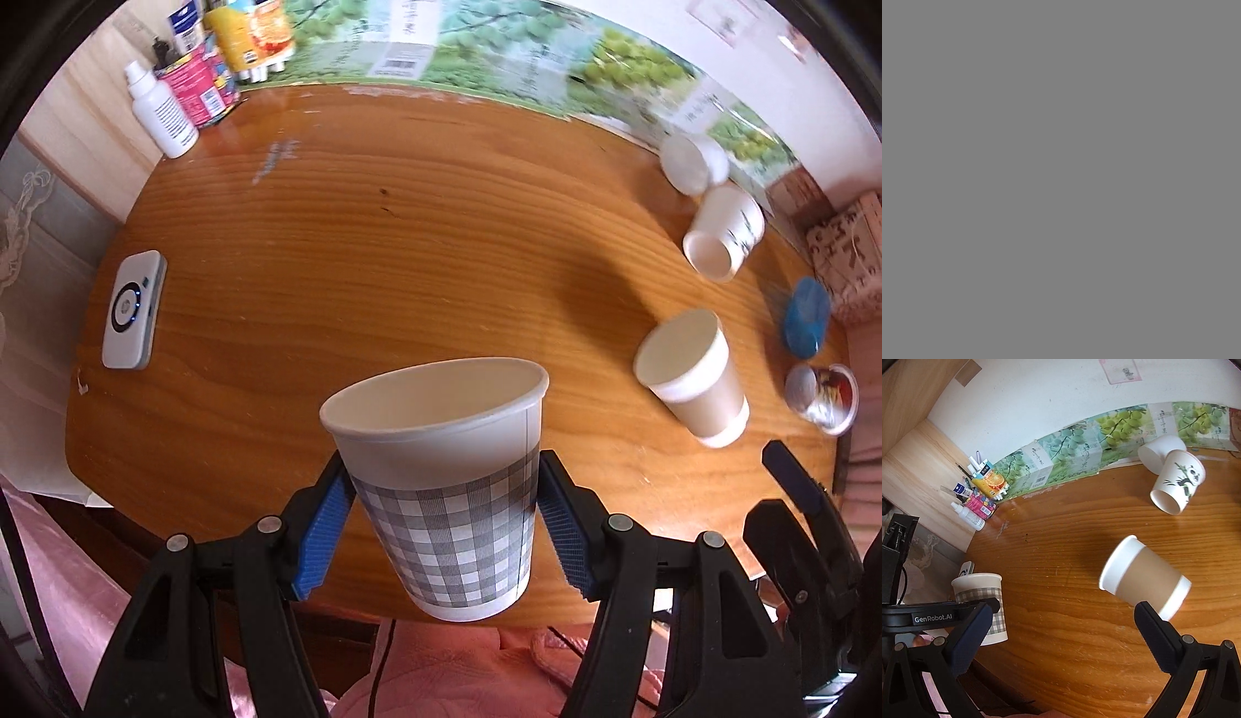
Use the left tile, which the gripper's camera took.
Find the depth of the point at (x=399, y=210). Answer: 223 millimeters
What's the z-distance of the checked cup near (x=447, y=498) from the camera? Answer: 79 millimeters
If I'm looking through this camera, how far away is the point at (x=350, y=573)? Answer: 184 millimeters
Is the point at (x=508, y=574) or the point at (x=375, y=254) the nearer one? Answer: the point at (x=508, y=574)
